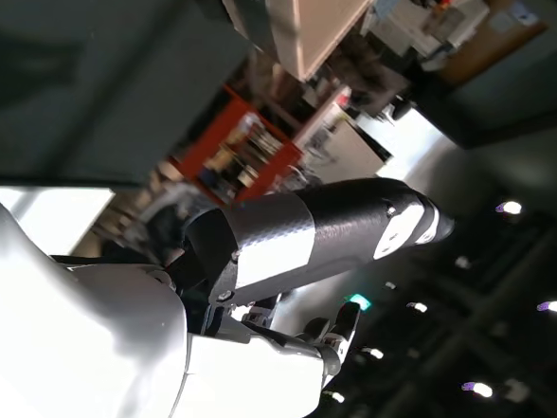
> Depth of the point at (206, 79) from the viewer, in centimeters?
Roughly 45.4 cm
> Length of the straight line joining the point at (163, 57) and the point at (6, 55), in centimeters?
Roughly 15.0 cm
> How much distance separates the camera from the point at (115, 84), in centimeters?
Roughly 30.9 cm
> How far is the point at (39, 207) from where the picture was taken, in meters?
Roughly 0.343 m
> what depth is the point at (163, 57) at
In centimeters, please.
Roughly 34.0 cm
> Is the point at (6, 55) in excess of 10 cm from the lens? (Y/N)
Y
